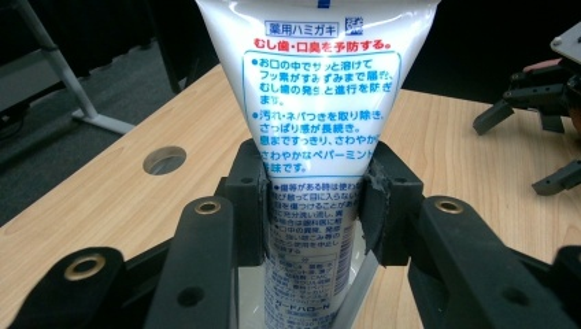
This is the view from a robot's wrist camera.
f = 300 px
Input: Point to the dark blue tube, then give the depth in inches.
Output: Not in this picture
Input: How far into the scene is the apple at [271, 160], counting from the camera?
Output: Can't see any apple
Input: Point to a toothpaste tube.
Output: [311, 137]
